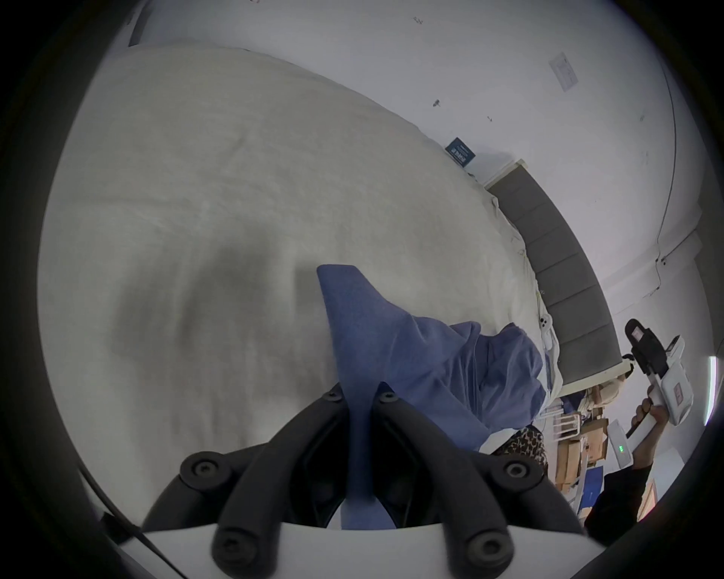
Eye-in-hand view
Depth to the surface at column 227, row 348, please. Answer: 0.115 metres
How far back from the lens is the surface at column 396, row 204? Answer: 0.304 metres
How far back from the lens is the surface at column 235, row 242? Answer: 0.143 metres
